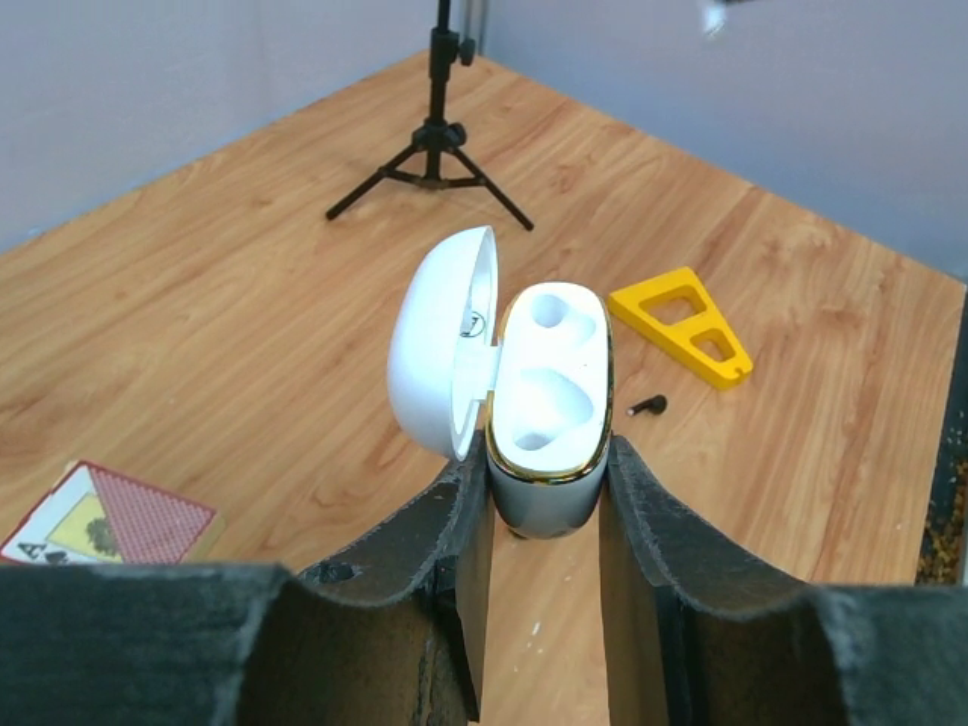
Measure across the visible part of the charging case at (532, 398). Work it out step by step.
Physical size ≈ 4.3 cm
Endpoints: (399, 315), (607, 445)
Apparent size = √((607 − 399)² + (445 − 315)²) = 245 px
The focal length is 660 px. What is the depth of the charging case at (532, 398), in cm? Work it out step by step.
Distance from the camera = focal length × physical size / apparent size = 660 × 4.3 / 245 = 11.6 cm
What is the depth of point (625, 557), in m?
0.092
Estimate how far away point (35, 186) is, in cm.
49.7
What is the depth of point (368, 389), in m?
0.481
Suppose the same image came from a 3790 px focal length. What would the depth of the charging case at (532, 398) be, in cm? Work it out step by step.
Distance from the camera = focal length × physical size / apparent size = 3790 × 4.3 / 245 = 66.5 cm
